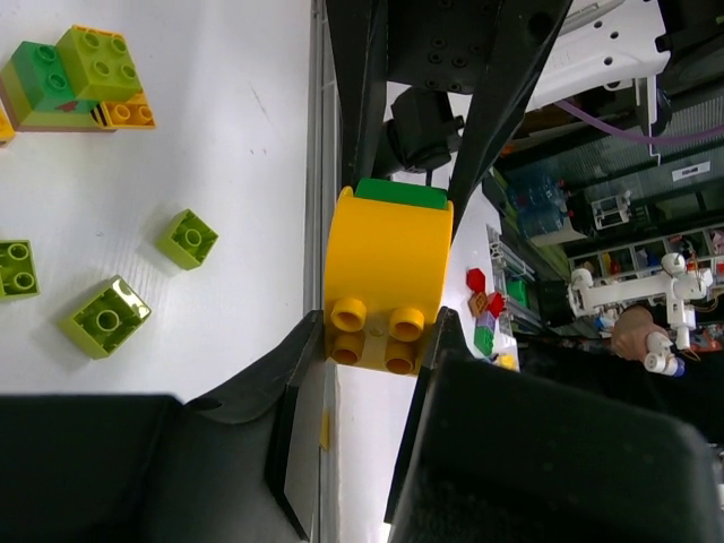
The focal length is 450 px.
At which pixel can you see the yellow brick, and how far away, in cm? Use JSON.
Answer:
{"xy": [389, 243], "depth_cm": 11.9}

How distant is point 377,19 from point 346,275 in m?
0.09

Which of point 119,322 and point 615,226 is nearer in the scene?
point 119,322

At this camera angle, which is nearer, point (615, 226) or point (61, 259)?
point (61, 259)

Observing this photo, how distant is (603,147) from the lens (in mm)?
3960

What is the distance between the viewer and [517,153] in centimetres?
411.1

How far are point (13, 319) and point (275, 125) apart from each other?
307 millimetres

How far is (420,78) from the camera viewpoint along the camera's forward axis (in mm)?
193

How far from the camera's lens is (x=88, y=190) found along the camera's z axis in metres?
0.29

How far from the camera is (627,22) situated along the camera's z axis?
388 millimetres

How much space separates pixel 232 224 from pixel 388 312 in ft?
0.98

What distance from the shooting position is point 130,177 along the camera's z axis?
32.2 cm

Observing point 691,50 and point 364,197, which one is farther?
point 691,50

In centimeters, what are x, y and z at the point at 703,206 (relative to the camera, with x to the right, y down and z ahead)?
(334.7, -68.0, 431.3)

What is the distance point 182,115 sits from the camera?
37.2 cm

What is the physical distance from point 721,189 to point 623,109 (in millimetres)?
1382

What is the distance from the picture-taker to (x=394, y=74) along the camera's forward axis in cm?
19.4

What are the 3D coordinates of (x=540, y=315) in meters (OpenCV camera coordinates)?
(0.430, 0.095, 1.070)
